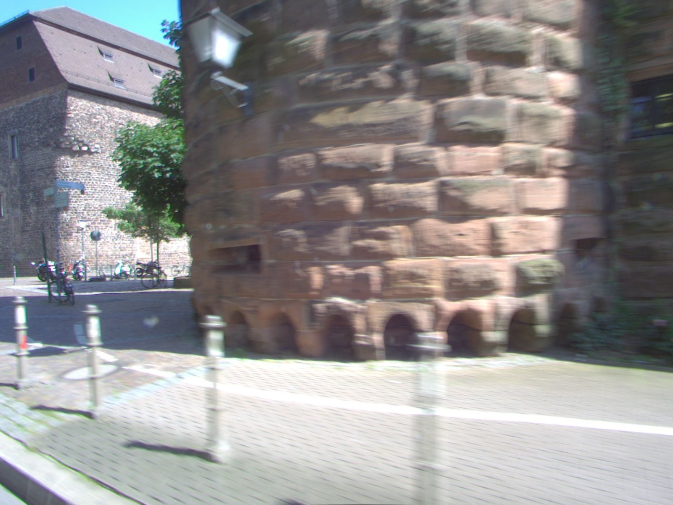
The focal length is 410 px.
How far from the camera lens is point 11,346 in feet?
20.8

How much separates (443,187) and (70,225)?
37.0 metres

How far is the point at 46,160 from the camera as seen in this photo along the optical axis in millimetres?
34767

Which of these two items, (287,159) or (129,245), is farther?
(129,245)

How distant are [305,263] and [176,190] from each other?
1320 cm

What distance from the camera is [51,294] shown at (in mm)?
16006

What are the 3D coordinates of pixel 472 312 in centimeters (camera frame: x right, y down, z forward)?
(151, 64, 452)

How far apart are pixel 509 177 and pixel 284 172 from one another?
2.56 meters

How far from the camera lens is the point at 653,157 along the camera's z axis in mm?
5417

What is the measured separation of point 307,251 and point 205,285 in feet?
6.44

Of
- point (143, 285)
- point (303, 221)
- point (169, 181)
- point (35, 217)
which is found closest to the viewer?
point (303, 221)

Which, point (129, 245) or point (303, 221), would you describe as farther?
point (129, 245)

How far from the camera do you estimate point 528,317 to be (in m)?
4.79

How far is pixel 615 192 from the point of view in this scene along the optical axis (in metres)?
5.49

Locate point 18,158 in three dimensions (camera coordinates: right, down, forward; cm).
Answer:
(-2698, -763, 3672)

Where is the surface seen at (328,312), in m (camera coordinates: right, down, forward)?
(-0.09, 0.65, 4.69)

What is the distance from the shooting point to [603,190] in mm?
5188

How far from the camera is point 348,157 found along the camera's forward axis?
181 inches

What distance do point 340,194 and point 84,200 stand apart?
36.0 m

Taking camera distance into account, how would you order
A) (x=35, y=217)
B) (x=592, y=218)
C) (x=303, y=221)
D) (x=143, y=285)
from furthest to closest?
(x=35, y=217) > (x=143, y=285) > (x=592, y=218) > (x=303, y=221)

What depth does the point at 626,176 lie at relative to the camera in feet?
18.6

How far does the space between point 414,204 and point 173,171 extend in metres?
13.5
